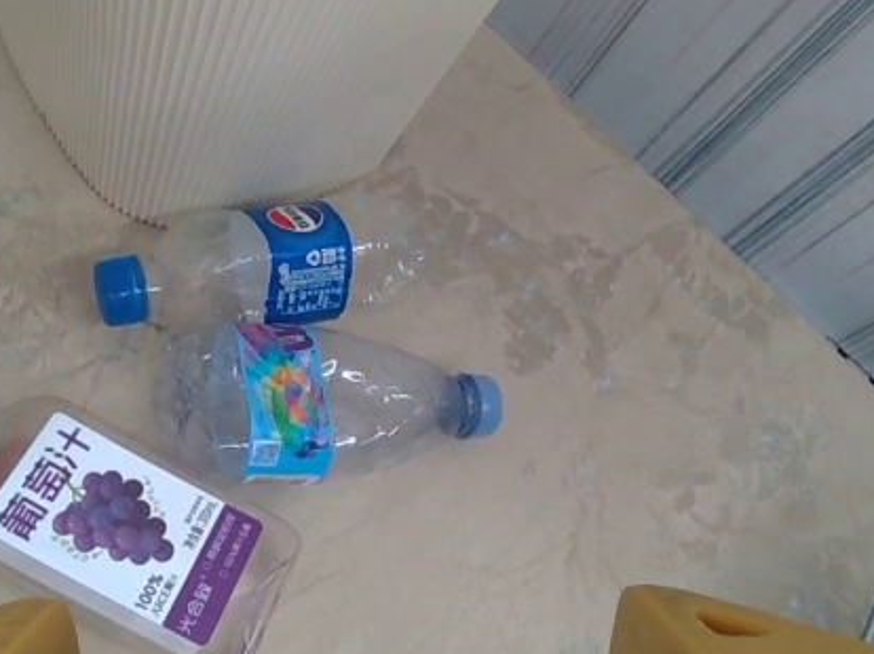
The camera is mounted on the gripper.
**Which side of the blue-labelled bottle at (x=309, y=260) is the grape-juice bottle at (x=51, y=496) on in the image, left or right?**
left

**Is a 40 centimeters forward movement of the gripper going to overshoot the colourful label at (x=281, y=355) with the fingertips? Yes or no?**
yes

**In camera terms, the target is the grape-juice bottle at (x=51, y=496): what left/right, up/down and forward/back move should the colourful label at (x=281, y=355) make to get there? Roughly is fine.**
8 centimeters left, 5 centimeters down and 5 centimeters back

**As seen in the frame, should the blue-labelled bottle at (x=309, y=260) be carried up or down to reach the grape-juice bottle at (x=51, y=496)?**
down

